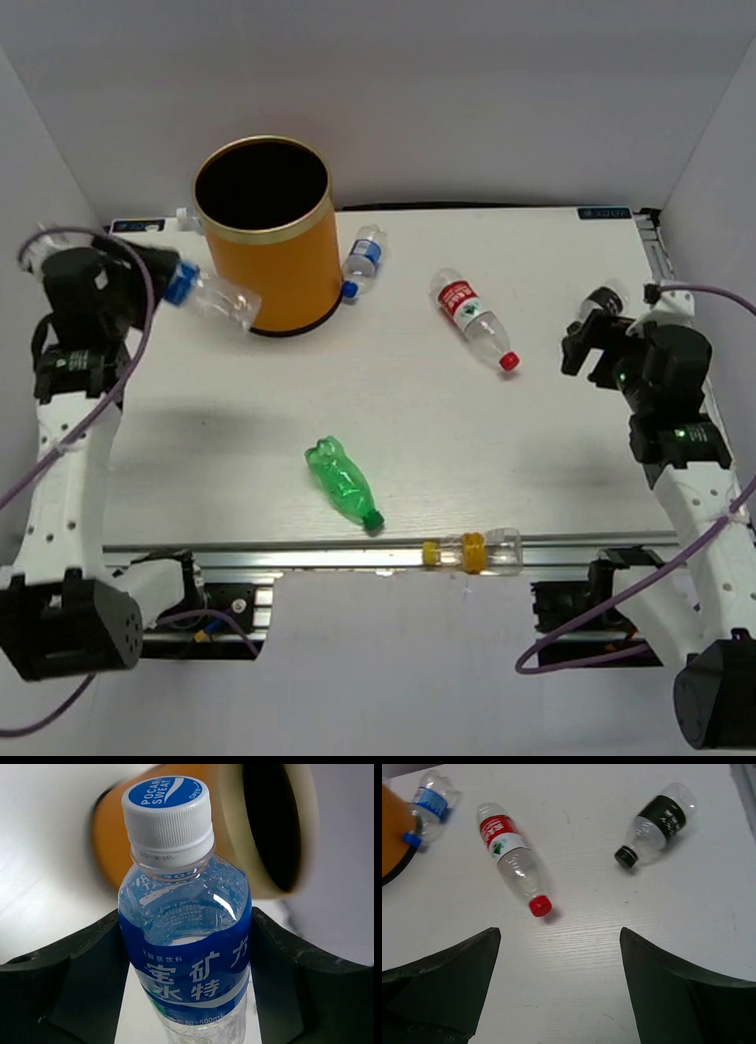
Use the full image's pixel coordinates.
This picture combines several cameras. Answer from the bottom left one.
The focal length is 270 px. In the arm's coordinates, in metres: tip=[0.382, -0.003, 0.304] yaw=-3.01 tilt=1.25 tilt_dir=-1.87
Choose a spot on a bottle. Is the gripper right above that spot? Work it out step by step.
Bottle: pixel (186, 920)
Going straight down, the gripper lands at: (13, 918)
Gap right in the image ≈ -0.036 m (measured in the arm's xy plane; from this camera angle, the point appears right of the landing spot)
Gap up in the image ≈ -0.005 m
Image right, in the arm's axes = (cos(yaw), sin(yaw)) = (cos(-3.01), sin(-3.01)) = (-0.991, -0.131)
Image up, in the arm's axes = (-sin(yaw), cos(yaw)) = (0.131, -0.991)
Move = gap right * image right + gap up * image up = -0.036 * (-0.991, -0.131) + (-0.005) * (0.131, -0.991) = (0.035, 0.010) m
Goal = tip + move = (0.382, -0.003) + (0.035, 0.010) = (0.417, 0.007) m
Length of the move = sqrt(0.035^2 + 0.010^2) = 0.036 m
Lined up (within 0.02 m)? 0.036 >= 0.02, so no
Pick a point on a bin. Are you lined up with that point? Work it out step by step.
Bin: pixel (261, 817)
Going straight down, the gripper lands at: (13, 918)
Gap right in the image ≈ 0.253 m
Gap up in the image ≈ 0.155 m
Image right, in the arm's axes = (cos(yaw), sin(yaw)) = (cos(-3.01), sin(-3.01)) = (-0.991, -0.131)
Image up, in the arm's axes = (-sin(yaw), cos(yaw)) = (0.131, -0.991)
Move = gap right * image right + gap up * image up = 0.253 * (-0.991, -0.131) + 0.155 * (0.131, -0.991) = (-0.230, -0.187) m
Goal = tip + move = (0.382, -0.003) + (-0.230, -0.187) = (0.152, -0.190) m
Length of the move = sqrt((-0.230)^2 + (-0.187)^2) = 0.296 m
Lined up (within 0.02 m)? 0.296 >= 0.02, so no
